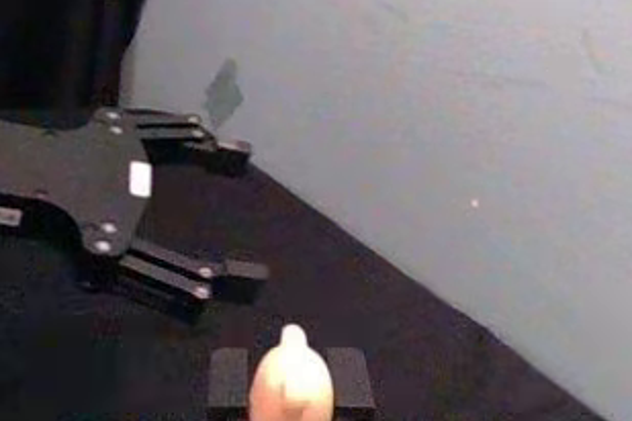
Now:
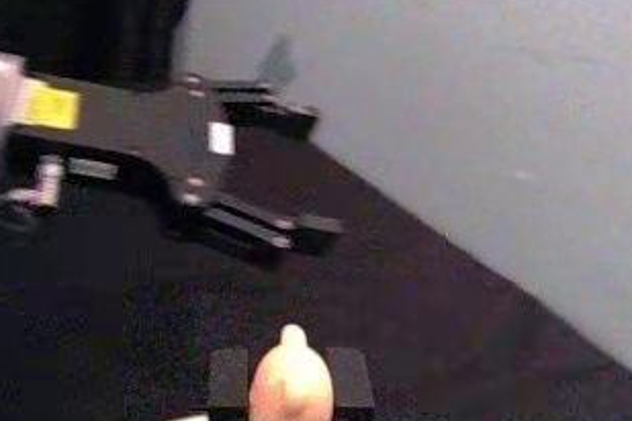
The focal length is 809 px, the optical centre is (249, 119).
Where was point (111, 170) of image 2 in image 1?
[17, 217]
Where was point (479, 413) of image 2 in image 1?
out of view
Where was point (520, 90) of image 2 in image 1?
[469, 116]
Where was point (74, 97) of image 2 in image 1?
out of view
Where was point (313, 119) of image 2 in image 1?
[245, 154]
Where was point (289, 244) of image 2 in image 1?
[211, 294]
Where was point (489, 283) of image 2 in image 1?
[442, 316]
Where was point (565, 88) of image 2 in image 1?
[514, 113]
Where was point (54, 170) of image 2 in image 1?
out of view
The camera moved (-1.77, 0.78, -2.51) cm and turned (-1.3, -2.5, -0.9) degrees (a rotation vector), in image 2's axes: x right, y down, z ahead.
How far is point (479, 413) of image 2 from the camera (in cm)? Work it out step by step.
Match in image 1: out of view, so can't triangulate
Estimated depth: about 43.4 cm
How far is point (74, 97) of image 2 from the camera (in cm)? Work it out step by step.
Match in image 1: out of view, so can't triangulate
Estimated depth: about 36.2 cm
